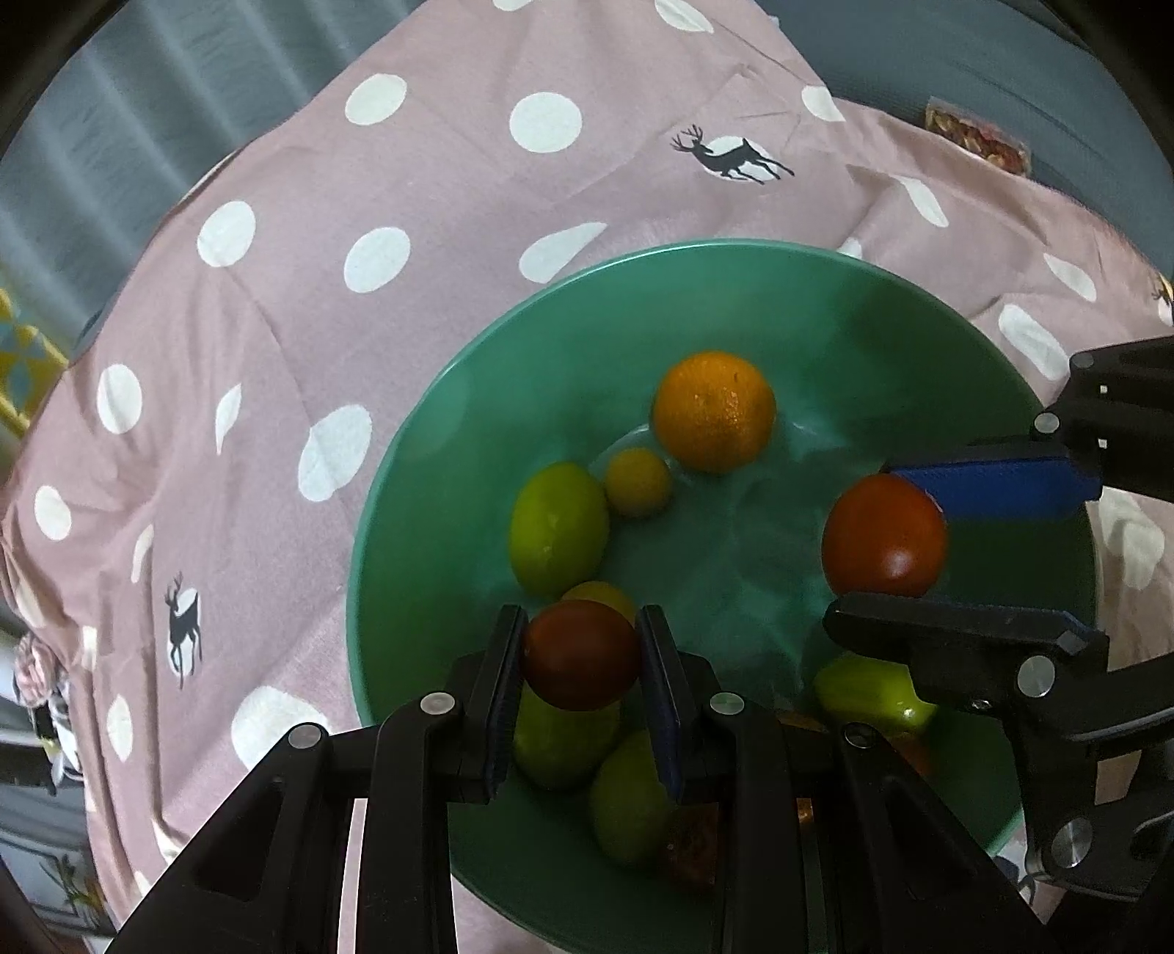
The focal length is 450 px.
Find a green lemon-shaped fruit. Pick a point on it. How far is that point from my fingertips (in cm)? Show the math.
Where the fingertips would meet: pixel (582, 619), depth ≈ 13.1 cm
Green lemon-shaped fruit: pixel (560, 511), depth ≈ 15.5 cm
Forward = object depth − fingertip depth = 15.5 − 13.1 = 2.4 cm
Right of the fingertips ≈ -0.8 cm
Down from the fingertips ≈ -3.1 cm
Straight-line distance = √(forward² + right² + down²) = √(2.4² + (-0.8)² + (-3.1)²) = 4.0 cm
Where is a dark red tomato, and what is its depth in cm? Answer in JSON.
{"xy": [886, 528], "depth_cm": 7.6}
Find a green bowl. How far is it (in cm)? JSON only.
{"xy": [874, 372], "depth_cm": 13.4}
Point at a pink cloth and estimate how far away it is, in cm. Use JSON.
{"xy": [495, 150], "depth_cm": 31.4}
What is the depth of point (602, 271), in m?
0.139
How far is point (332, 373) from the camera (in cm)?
28.8
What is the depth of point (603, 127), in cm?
30.6
